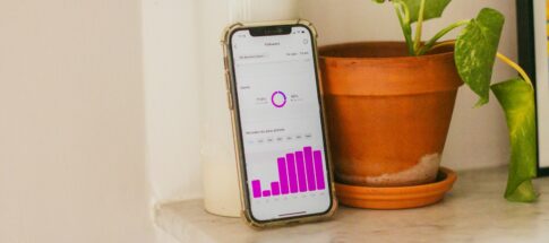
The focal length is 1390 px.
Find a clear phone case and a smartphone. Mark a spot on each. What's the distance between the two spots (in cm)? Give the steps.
Clear phone case: at (237, 126), depth ≈ 105.1 cm
Smartphone: at (279, 122), depth ≈ 106.6 cm
Offset in the image plane ≈ 3.2 cm
Depth offset = 106.6 - 105.1 = 1.5 cm
Distance = √(offset in the image plane² + depth offset²) = √(3.2² + 1.5²) = 3.5 cm
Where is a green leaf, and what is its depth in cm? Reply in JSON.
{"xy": [520, 137], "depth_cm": 109.0}
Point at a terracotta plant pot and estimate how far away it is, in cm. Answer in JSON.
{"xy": [387, 112], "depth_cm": 108.0}
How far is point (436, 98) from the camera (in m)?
1.087
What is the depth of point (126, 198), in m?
1.138
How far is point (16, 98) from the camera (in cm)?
109.6
